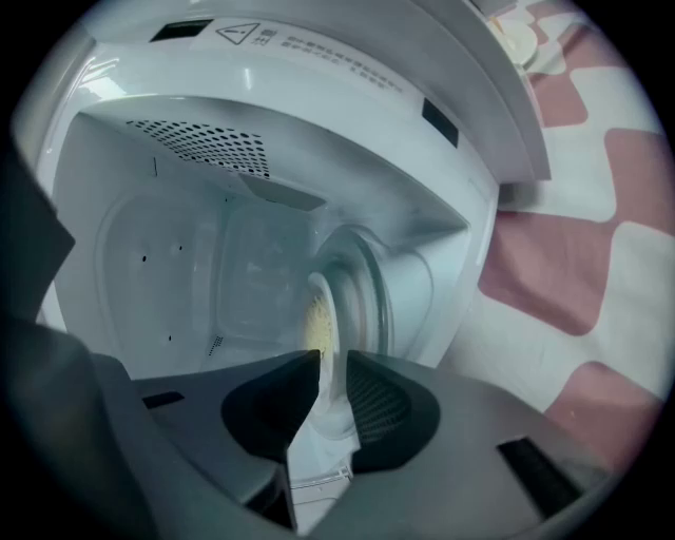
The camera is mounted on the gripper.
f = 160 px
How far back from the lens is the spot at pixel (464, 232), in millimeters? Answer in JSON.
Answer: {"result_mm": 67}
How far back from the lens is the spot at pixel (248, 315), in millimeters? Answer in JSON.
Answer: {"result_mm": 282}
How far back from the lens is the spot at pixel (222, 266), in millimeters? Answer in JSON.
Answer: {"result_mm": 246}
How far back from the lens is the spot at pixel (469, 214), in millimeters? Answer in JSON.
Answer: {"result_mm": 61}
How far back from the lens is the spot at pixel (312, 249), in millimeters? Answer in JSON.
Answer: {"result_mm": 286}
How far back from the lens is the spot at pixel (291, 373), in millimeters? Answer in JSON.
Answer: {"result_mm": 71}
